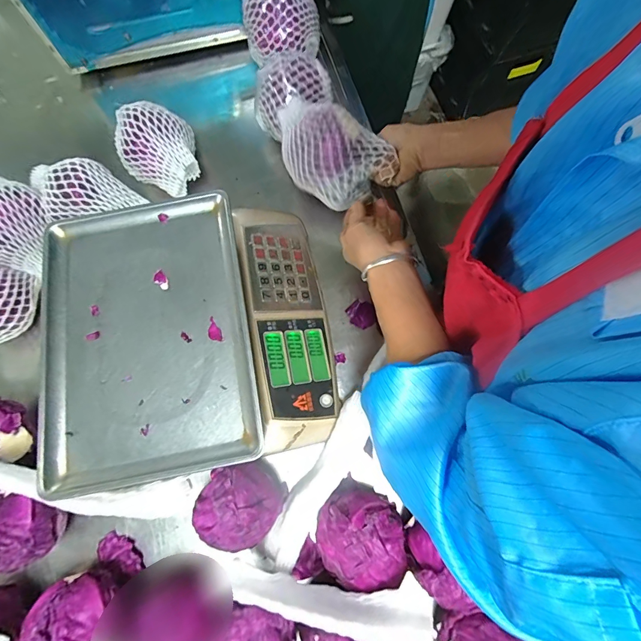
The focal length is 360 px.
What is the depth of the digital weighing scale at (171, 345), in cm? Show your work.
Opposite edges: (194, 195), (194, 474)
True size ≈ 36.5 cm
Apparent size = 474 − 195 = 279 px
Depth = focal length × true size / apparent size = 360 × 36.5 / 279 = 47.1 cm
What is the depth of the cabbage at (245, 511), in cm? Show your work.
Opposite edges: (194, 505), (283, 505)
True size ≈ 10.9 cm
Apparent size = 283 − 194 = 89 px
Depth = focal length × true size / apparent size = 360 × 10.9 / 89 = 44.1 cm
